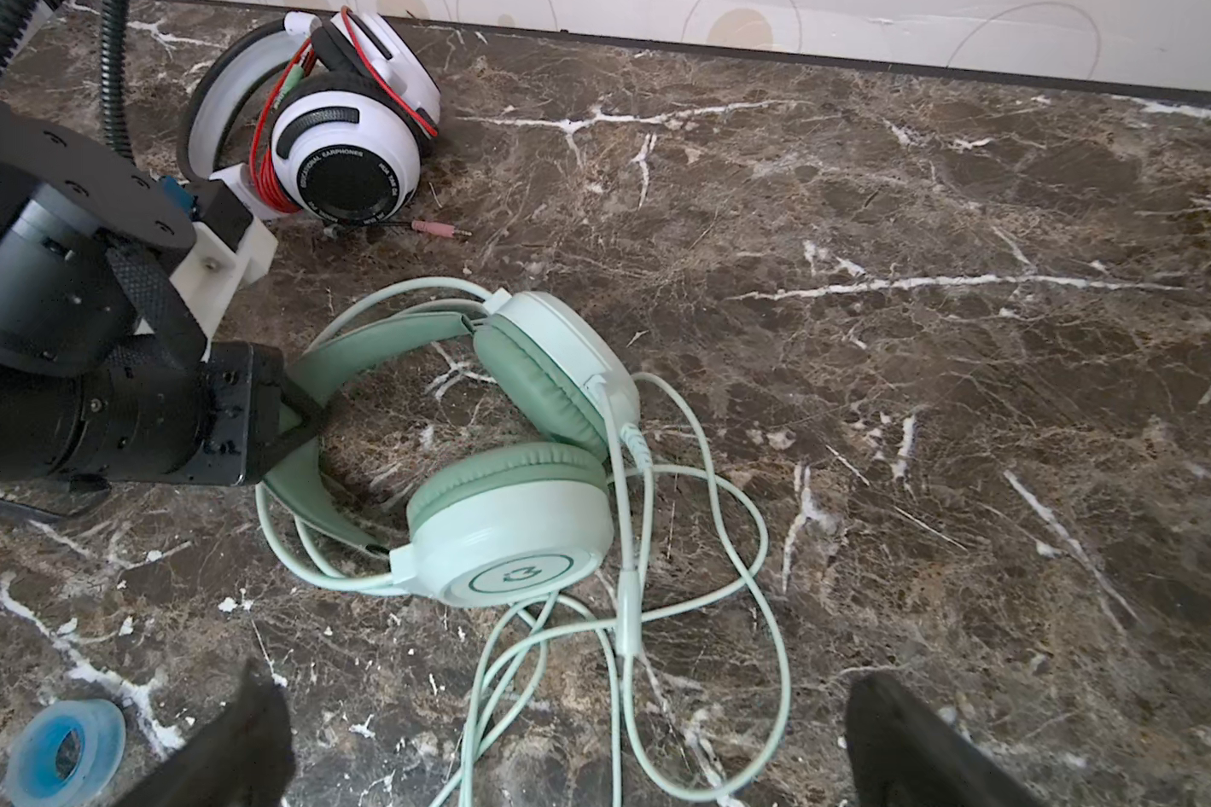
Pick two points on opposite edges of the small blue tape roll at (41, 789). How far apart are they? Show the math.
Actual span ≈ 5.2 cm
Edge pixels: (31, 722), (100, 791)
Apparent span = √((100 - 31)² + (791 - 722)²) = 98 px
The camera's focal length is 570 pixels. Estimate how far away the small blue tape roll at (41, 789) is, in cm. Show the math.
Depth = focal length × actual span / apparent span = 570 × 5.2 / 98 = 30.2 cm
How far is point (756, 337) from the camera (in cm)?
37.7
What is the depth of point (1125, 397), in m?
0.336
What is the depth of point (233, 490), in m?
0.373
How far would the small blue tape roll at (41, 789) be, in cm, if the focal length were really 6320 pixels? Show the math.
Depth = focal length × actual span / apparent span = 6320 × 5.2 / 98 = 335.3 cm
